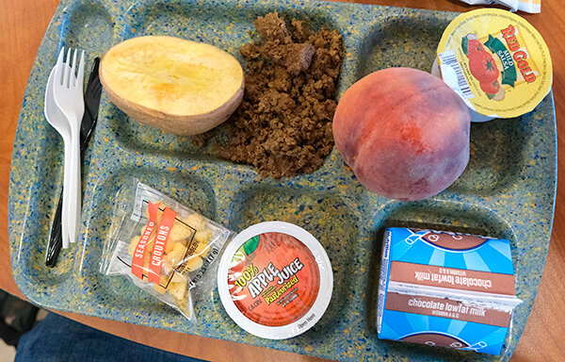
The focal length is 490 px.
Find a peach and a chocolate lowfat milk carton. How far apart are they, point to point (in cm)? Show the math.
Peach: pixel (403, 133), depth: about 23.1 cm
Chocolate lowfat milk carton: pixel (446, 289), depth: about 28.2 cm
Gap in the image plane: about 9.4 cm
Depth gap = 28.2 - 23.1 = 5.1 cm
Total distance = sqrt(gap in the image plane^2 + depth gap^2) = sqrt(9.4^2 + 5.1^2) = 10.7 cm
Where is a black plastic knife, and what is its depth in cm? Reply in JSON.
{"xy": [85, 139], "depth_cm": 34.6}
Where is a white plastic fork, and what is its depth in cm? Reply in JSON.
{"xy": [73, 116], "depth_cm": 34.1}
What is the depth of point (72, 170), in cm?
33.7
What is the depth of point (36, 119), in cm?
34.8
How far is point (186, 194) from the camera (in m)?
0.342
